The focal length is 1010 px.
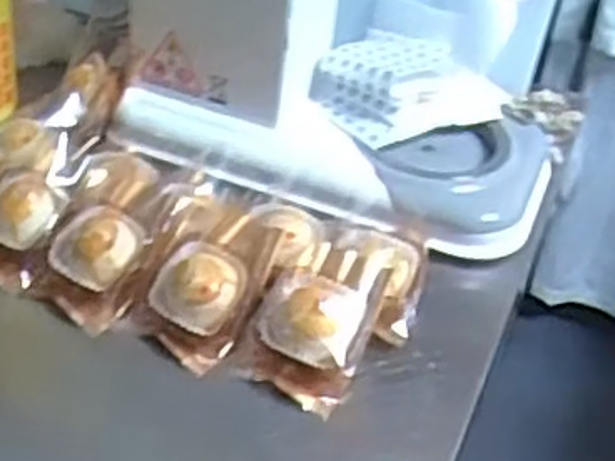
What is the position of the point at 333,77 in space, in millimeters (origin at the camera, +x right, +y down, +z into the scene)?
(25, -149, 989)

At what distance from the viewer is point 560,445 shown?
1975 millimetres

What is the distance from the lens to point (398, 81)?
95.7cm

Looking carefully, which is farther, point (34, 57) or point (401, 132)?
point (34, 57)

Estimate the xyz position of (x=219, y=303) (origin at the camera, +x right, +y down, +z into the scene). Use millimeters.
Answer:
(-66, 54, 761)

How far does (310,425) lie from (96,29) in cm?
59.1

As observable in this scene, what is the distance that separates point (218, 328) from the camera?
768 millimetres

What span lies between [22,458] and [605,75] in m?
1.249

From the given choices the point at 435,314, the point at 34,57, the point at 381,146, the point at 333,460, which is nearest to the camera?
the point at 333,460

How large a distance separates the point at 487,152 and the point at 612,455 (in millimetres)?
1150

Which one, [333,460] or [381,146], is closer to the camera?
[333,460]

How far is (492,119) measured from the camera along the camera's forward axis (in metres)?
1.033

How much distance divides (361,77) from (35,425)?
21.21 inches

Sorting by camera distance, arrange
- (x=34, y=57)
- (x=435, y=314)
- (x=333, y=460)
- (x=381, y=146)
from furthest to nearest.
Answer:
(x=34, y=57) > (x=381, y=146) > (x=435, y=314) > (x=333, y=460)

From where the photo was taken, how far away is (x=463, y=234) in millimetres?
902

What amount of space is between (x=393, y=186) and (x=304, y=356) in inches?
8.83

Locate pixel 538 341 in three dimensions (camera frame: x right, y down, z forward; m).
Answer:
(0.450, 0.216, 2.101)

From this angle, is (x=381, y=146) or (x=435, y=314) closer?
(x=435, y=314)

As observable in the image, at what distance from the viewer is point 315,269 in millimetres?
816

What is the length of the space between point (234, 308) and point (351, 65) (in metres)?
0.316

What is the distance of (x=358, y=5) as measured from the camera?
1076 mm

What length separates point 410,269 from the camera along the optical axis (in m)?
0.840

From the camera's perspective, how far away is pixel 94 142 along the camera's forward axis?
97.8 centimetres
